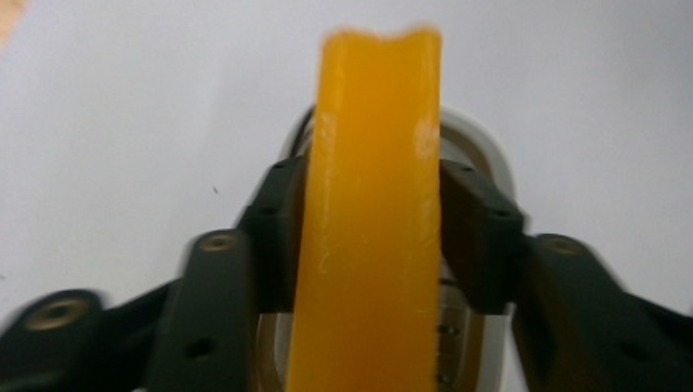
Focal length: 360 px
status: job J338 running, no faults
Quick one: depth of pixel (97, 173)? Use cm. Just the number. 17.3
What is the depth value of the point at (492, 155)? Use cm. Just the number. 17.8
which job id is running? J338
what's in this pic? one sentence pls A black gripper is holding an orange bar-shaped object above a white-rimmed item on a pale surface.
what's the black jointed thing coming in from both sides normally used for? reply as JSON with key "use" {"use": "grasping and holding objects"}
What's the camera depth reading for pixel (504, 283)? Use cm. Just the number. 7.8
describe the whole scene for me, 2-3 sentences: The view looks down on a pale, mostly bare surface with a few tiny dark specks. Black gripper fingers come in from both sides and hold a long orange bar with a notched end. Behind the bar is a rounded item with a white rim and a shiny, metallic-looking interior, partly hidden and a bit blurry.
